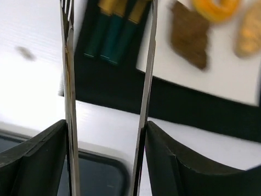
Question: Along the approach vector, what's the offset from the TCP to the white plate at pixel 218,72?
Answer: Around 19.3 cm to go.

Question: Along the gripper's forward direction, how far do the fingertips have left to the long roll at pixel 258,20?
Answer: 23.8 cm along the approach axis.

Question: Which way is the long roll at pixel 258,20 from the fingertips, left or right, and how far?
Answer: Roughly 23.8 cm right.

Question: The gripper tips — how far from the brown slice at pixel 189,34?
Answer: approx 25.7 cm

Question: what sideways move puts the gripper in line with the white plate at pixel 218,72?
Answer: That's 18.7 cm right.

